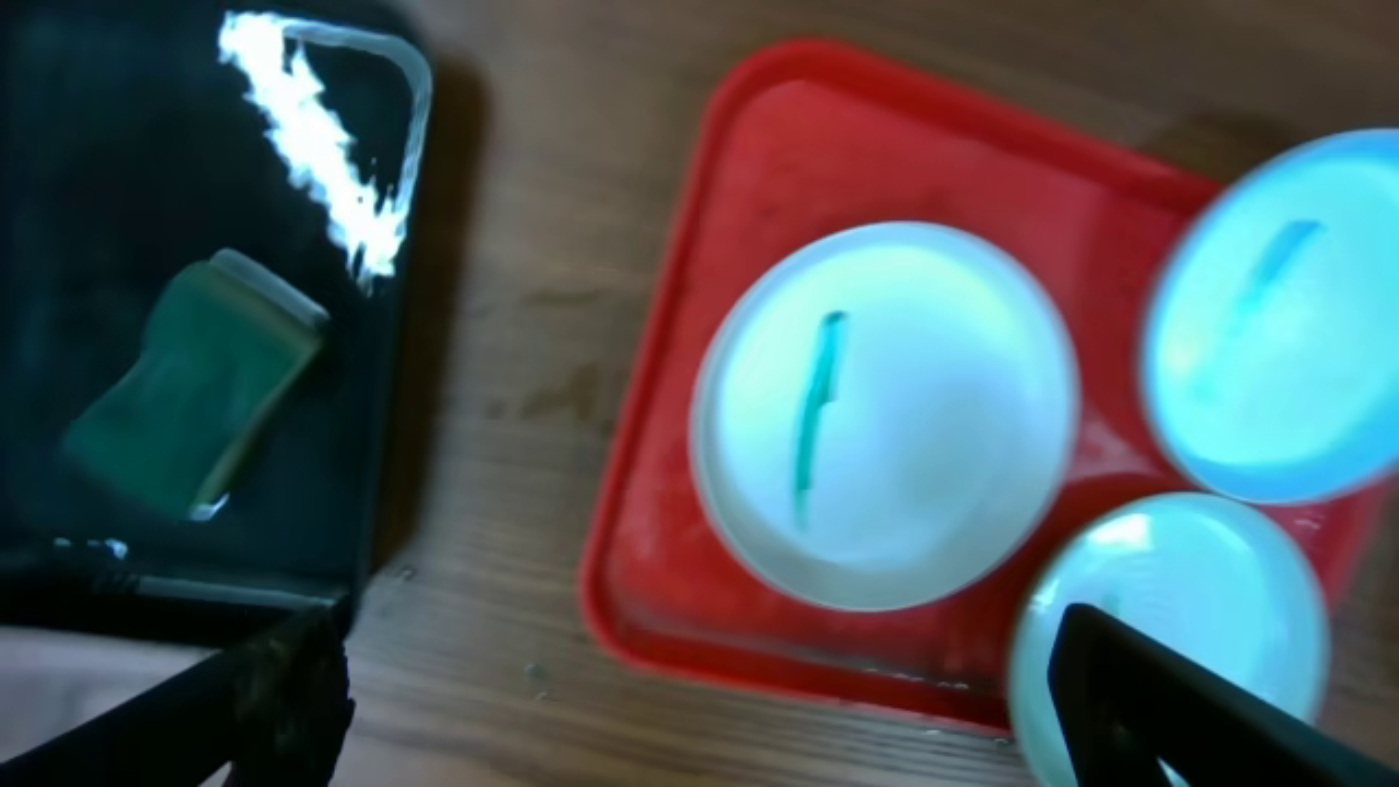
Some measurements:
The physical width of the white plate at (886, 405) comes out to 188 mm.
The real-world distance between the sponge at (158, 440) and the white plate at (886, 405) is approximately 316 mm.
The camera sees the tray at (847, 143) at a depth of 323 mm.
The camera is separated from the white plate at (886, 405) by 346 mm.
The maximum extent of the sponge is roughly 106 mm.
